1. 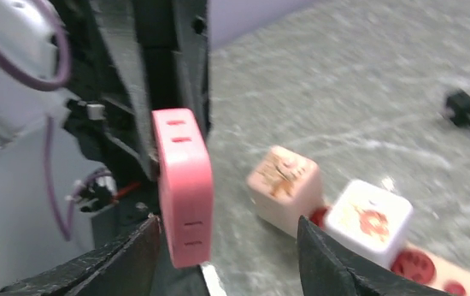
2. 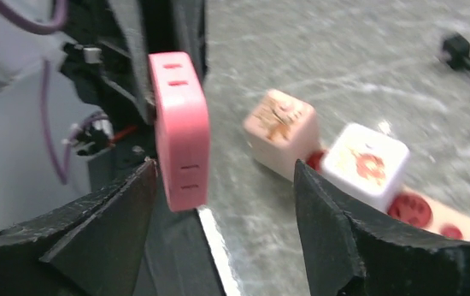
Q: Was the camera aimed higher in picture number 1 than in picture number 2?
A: Yes.
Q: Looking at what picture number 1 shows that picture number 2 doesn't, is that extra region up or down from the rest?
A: Up.
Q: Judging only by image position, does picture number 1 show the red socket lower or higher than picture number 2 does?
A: Lower.
